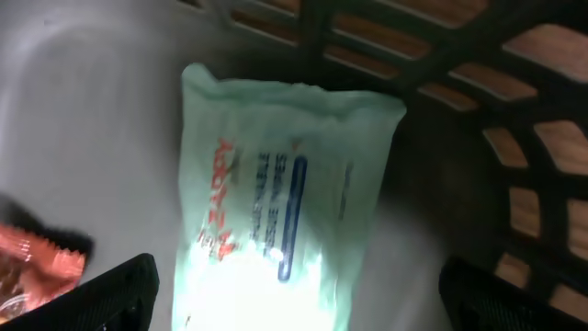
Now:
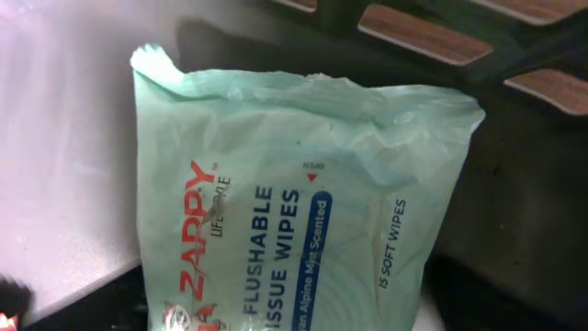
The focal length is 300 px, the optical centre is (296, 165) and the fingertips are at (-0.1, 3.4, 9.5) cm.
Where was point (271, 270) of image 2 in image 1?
[268, 208]
